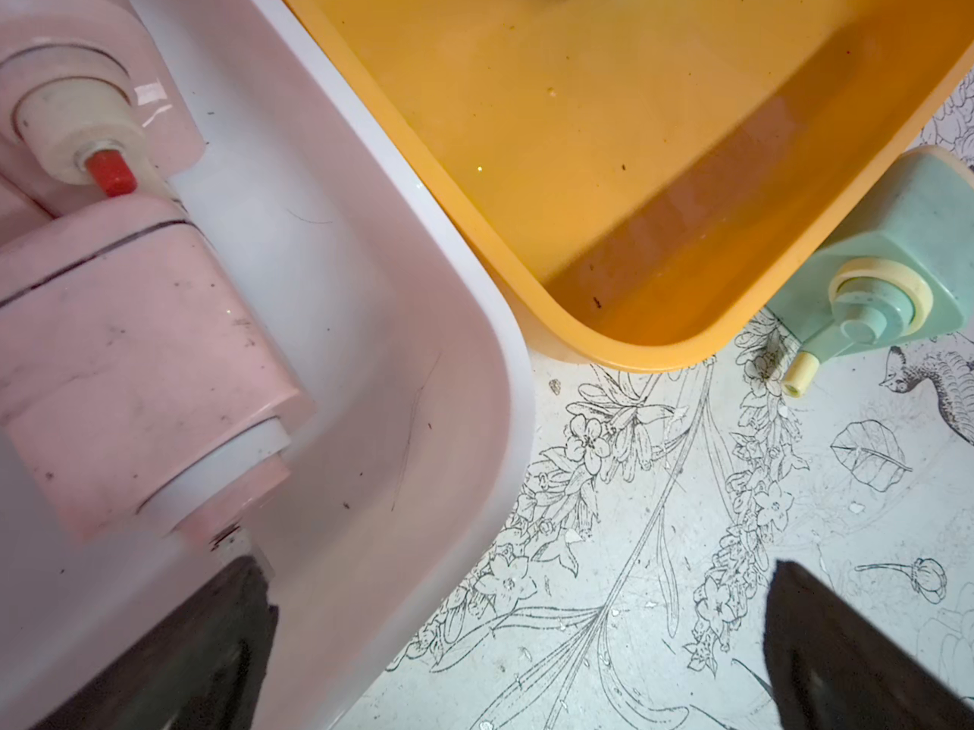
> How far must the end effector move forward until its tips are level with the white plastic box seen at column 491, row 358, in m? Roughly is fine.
about 0.07 m
